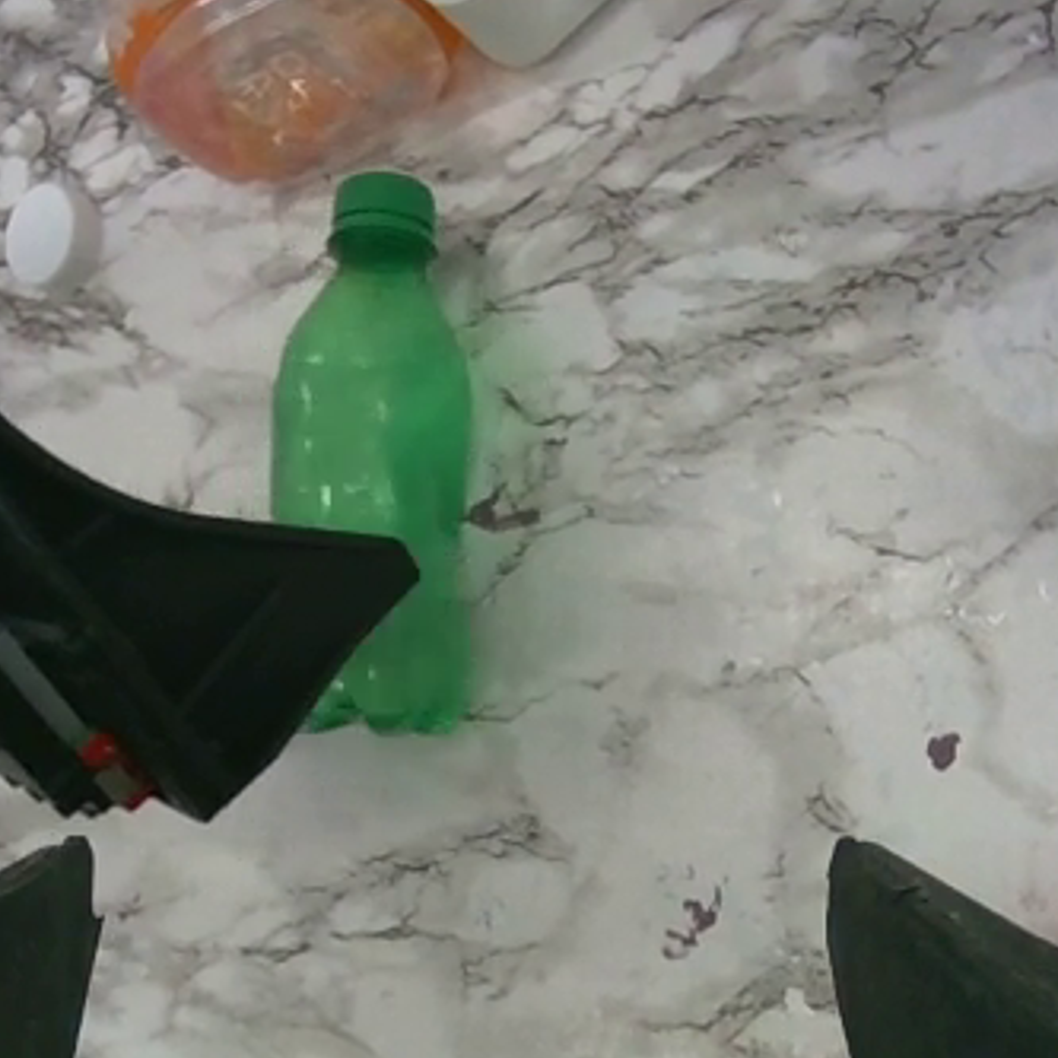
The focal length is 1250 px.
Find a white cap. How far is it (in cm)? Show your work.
Position in the image: (55, 223)
Edges: (54, 182), (54, 293)
Size in the image = 293 - 182 = 111 px
Real size ~ 4.1 cm
Depth = focal length * real size / size in the image = 1250 * 4.1 / 111 = 46.2 cm
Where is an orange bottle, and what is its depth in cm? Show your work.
Position in the image: (274, 58)
Edges: (112, 63), (449, 63)
Size in the image = 449 - 112 = 337 px
Real size ~ 10.0 cm
Depth = focal length * real size / size in the image = 1250 * 10.0 / 337 = 37.1 cm
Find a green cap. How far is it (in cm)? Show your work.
Position in the image: (373, 201)
Edges: (338, 200), (433, 210)
Size in the image = sqrt((433 - 338)**2 + (210 - 200)**2) = 96 px
Real size ~ 2.7 cm
Depth = focal length * real size / size in the image = 1250 * 2.7 / 96 = 35.2 cm
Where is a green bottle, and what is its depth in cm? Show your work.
Position in the image: (373, 382)
Edges: (373, 173), (373, 729)
Size in the image = 729 - 173 = 556 px
Real size ~ 15.4 cm
Depth = focal length * real size / size in the image = 1250 * 15.4 / 556 = 34.6 cm
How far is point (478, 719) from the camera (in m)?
0.381
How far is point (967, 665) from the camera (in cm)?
30.9
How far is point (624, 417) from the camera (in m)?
0.357
